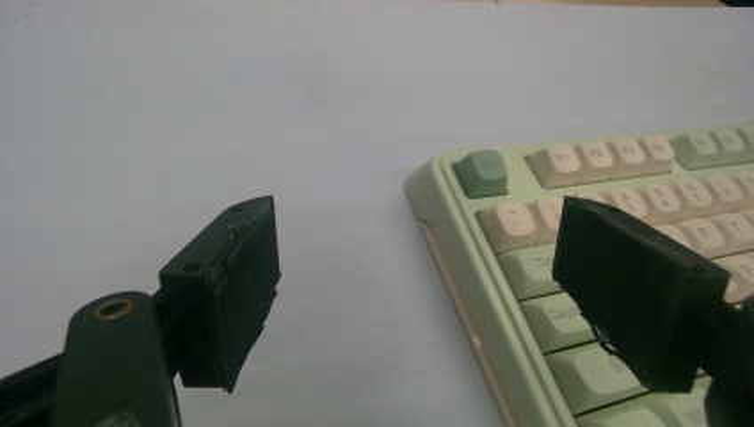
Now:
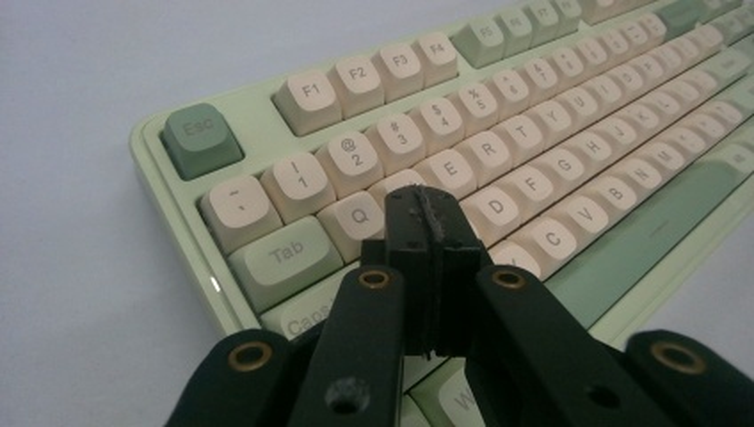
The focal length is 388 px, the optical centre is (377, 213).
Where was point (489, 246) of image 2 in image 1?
hidden
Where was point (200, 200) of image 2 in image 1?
[479, 213]
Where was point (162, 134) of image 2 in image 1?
[455, 165]
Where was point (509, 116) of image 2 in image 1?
[720, 212]
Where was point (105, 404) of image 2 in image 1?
[379, 339]
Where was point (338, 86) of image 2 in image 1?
[582, 159]
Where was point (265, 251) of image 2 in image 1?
[531, 257]
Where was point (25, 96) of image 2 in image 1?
[338, 128]
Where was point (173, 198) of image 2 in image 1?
[460, 208]
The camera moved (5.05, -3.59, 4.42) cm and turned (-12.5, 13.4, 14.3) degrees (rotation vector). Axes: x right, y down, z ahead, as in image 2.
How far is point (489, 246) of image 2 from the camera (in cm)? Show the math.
Same point in image 1: hidden, so can't triangulate
Estimated depth ≈ 12.5 cm
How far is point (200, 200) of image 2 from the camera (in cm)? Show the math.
Same point in image 1: (479, 213)
Lens distortion: small
Corrected for the turn = (479, 213) rotated by (12.5, -13.4, -14.3) degrees = (374, 115)
Parallax in x = 374 - 200 = 174 px
Pixels from centre = 374 - 377 = -3 px
Depth = (focal length · move right - pixels from centre · move ahead) / parallax = (388 · 5.05 - (-3) · 4.42) / 174 = (1959.4 - (-13.26)) / 174 = 1972.66 / 174 = 11.3 cm
